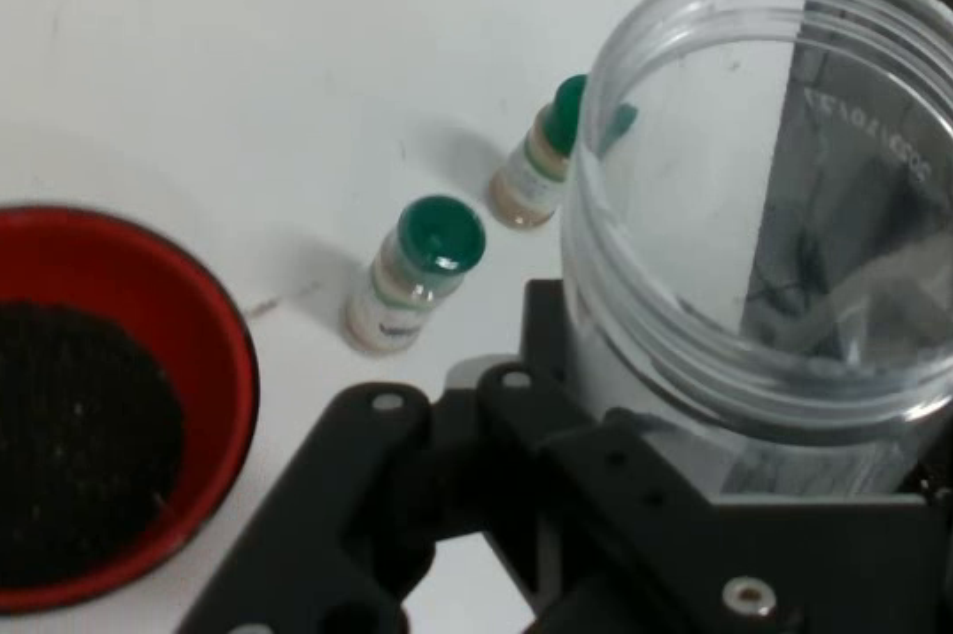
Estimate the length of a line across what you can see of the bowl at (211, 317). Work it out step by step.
Real span: about 14.0 cm
Edges: (120, 218), (120, 587)
Span in the image = 587 - 218 = 369 px
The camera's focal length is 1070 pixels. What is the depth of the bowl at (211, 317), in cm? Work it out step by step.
Distance = focal length * real span / span in the image = 1070 * 14.0 / 369 = 40.6 cm
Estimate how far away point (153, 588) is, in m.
0.426
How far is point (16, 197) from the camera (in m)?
0.476
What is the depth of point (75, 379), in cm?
42.6
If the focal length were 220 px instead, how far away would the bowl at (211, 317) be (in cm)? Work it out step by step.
Distance = focal length * real span / span in the image = 220 * 14.0 / 369 = 8.3 cm
